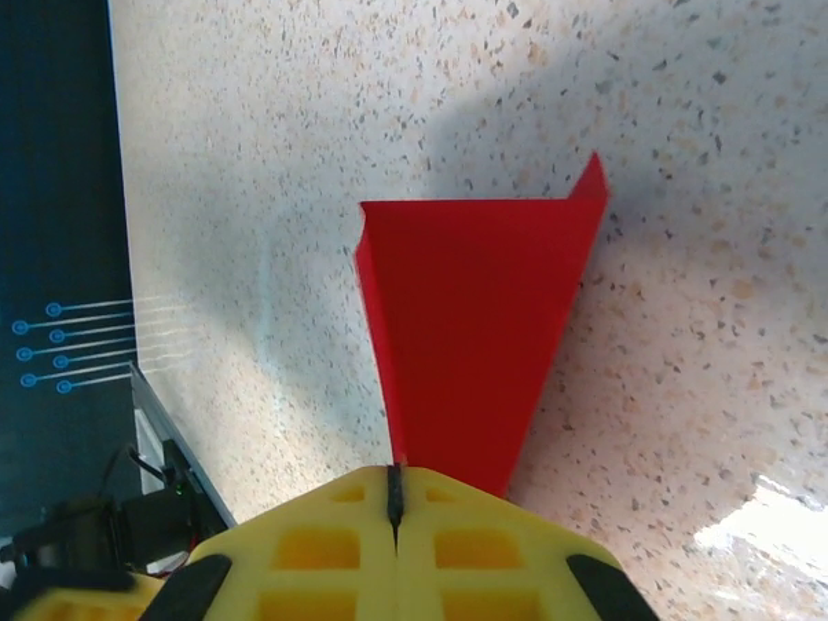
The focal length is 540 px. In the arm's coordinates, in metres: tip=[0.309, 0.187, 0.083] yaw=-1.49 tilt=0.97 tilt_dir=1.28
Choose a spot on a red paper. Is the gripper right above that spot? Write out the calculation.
Red paper: pixel (479, 320)
Where the gripper would land: (638, 400)
Gap right in the picture ~ -0.025 m
Gap up in the picture ~ 0.021 m
Picture right, in the arm's axes = (cos(yaw), sin(yaw)) = (cos(-1.49), sin(-1.49)) = (0.081, -0.997)
Picture up, in the arm's axes = (-sin(yaw), cos(yaw)) = (0.997, 0.081)
Move = gap right * picture right + gap up * picture up = -0.025 * (0.081, -0.997) + 0.021 * (0.997, 0.081) = (0.019, 0.027) m
New position = tip + move = (0.309, 0.187) + (0.019, 0.027) = (0.328, 0.214) m
Distance to move = sqrt(0.019**2 + 0.027**2) = 0.033 m
Lined up (within 0.02 m)? 0.033 >= 0.02, so no
